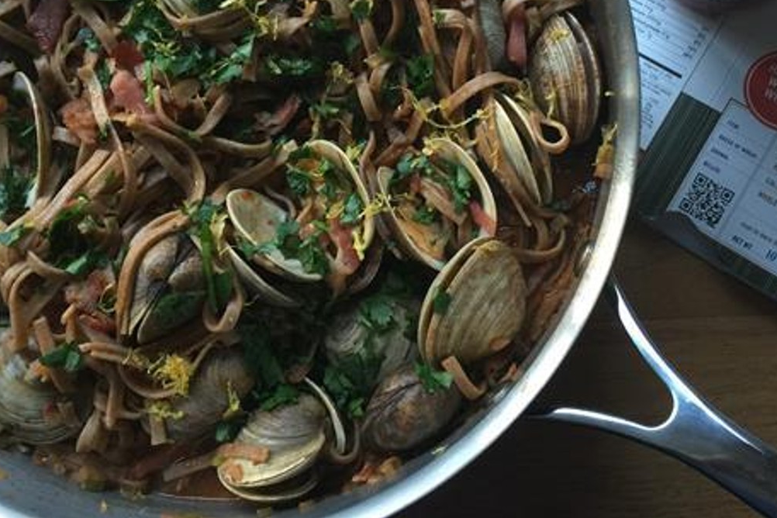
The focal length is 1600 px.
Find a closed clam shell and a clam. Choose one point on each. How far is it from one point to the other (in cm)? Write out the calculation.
Closed clam shell: pixel (568, 75), depth ≈ 60.3 cm
Clam: pixel (436, 201), depth ≈ 59.8 cm
Offset across the image ≈ 6.8 cm
Depth offset = 60.3 - 59.8 = 0.5 cm
Total distance = √(offset across the image² + depth offset²) = √(6.8² + 0.5²) = 6.8 cm
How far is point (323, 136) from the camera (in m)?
0.61
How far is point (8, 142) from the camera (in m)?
0.62
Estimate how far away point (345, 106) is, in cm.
61.2
